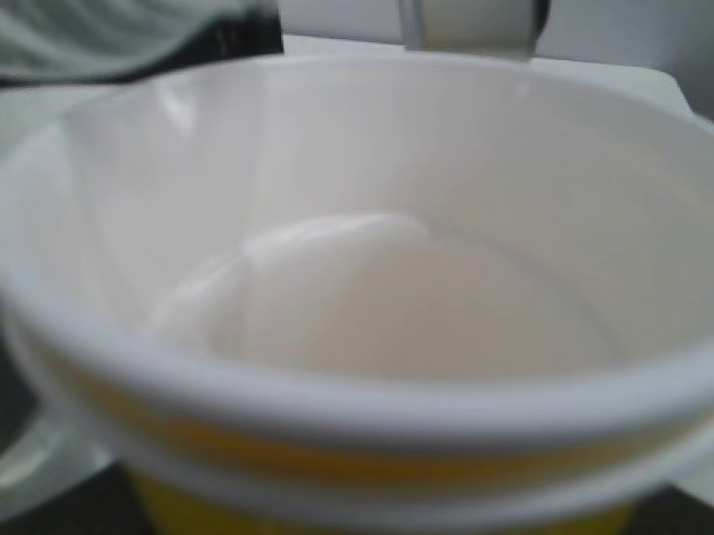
Operator: Find the distance between the surface at (619, 59) and the camera. A rough figure will do.
Robot: 0.51 m
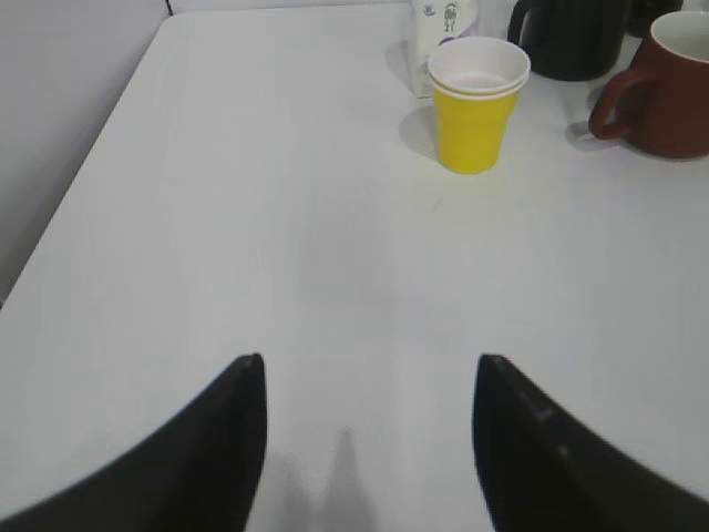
Operator: Find the distance between the surface at (544, 202) and the camera. A rough figure will do.
Robot: 0.40 m
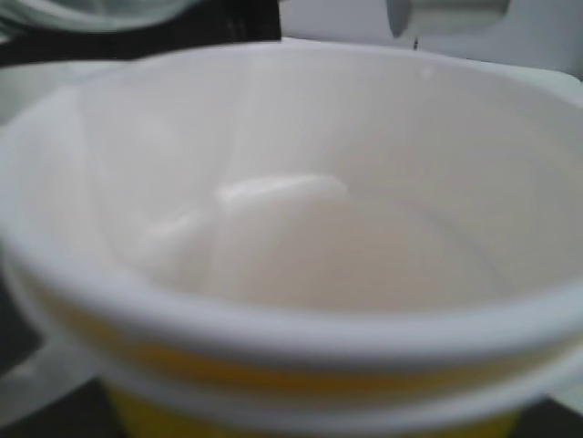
Operator: Find the distance between the surface at (526, 41) and the camera. A rough figure will do.
Robot: 0.50 m
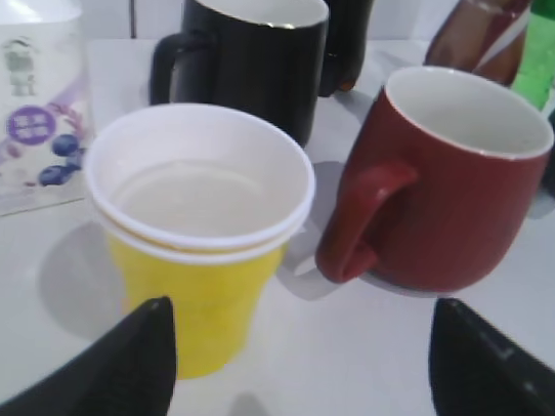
Operator: Find the distance between the surface at (291, 301) and the camera. A rough figure will do.
Robot: 0.23 m
